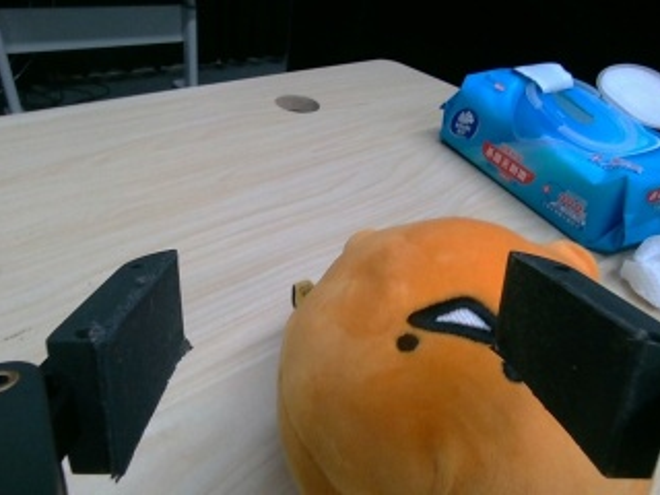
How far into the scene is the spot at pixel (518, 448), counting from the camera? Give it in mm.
94 millimetres
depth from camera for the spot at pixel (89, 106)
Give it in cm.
41.2 centimetres
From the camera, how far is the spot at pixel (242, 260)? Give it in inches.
11.1 inches
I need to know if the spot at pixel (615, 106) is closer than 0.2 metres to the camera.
No
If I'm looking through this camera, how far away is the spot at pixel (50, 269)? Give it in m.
0.250 metres
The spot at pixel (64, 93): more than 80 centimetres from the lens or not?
Yes
